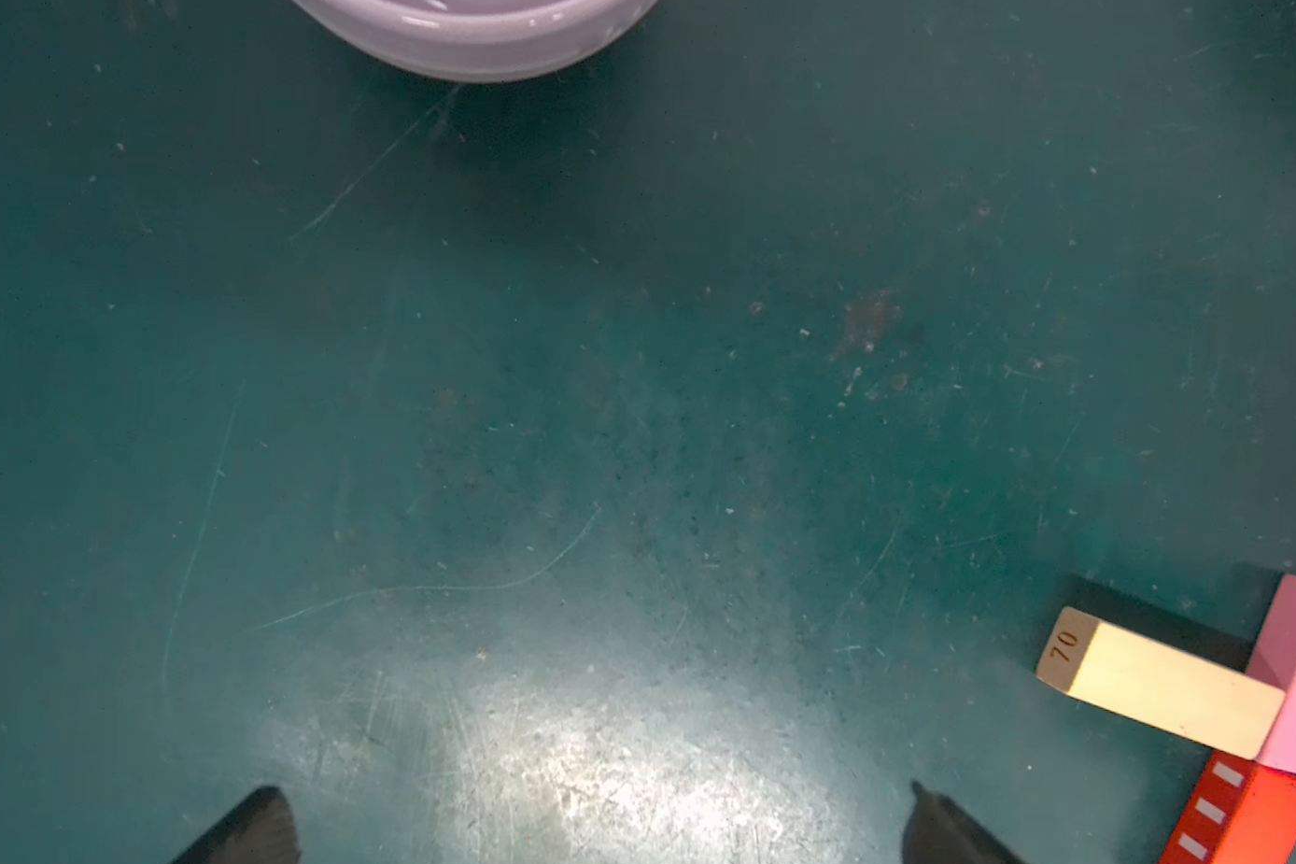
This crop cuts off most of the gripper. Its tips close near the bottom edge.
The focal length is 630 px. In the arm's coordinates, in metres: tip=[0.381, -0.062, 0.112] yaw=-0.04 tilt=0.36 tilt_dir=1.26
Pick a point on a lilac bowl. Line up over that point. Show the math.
Lilac bowl: at (476, 21)
Going straight down, the gripper lands at: (566, 617)
Error right in the image ≈ -0.018 m
Error up in the image ≈ 0.125 m
Image right, in the arm's axes = (cos(yaw), sin(yaw)) = (cos(-0.04), sin(-0.04)) = (0.999, -0.040)
Image up, in the arm's axes = (-sin(yaw), cos(yaw)) = (0.040, 0.999)
Move = error right × image right + error up × image up = -0.018 × (0.999, -0.040) + 0.125 × (0.040, 0.999) = (-0.013, 0.126) m
Goal = tip + move = (0.381, -0.062) + (-0.013, 0.126) = (0.368, 0.064) m
Distance to move = √((-0.013)² + 0.126²) = 0.127 m
Lined up already (within 0.02 m)? 0.127 ≥ 0.02, so no
